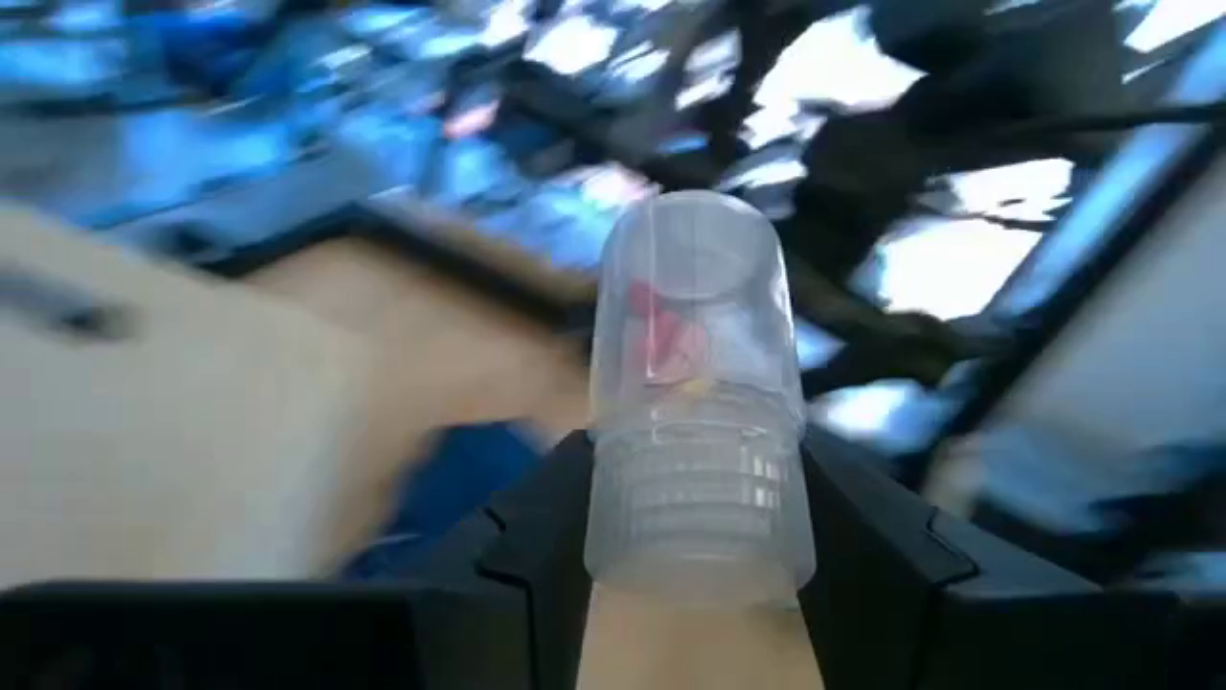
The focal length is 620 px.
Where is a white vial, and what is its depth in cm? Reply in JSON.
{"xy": [700, 529], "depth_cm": 7.9}
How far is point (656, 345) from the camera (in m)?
0.096
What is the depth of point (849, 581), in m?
0.075
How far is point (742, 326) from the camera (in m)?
0.098
